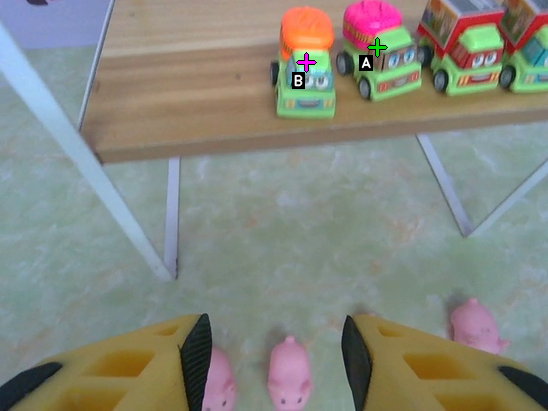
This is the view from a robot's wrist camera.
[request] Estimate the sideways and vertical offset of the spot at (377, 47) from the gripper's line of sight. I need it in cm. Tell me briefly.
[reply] Move 4.8 centimetres to the right and 6.0 centimetres up.
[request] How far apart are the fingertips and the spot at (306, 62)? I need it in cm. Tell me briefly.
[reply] I estimate 11.7 centimetres.
